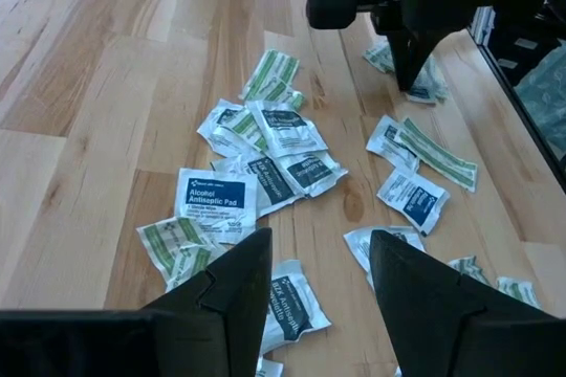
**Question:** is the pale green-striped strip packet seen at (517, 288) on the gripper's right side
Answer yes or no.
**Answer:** yes

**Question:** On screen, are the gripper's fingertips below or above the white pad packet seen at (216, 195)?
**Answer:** below

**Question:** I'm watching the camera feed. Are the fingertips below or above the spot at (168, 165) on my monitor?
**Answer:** below

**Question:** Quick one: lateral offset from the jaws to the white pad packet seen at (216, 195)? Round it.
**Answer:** left 0.06 m

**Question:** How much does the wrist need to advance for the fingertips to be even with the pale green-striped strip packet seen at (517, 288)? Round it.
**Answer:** 0.12 m

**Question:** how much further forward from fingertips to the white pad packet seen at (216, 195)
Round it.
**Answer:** 0.11 m

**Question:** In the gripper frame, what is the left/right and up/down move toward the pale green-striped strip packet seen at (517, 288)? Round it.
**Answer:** right 0.16 m, down 0.10 m

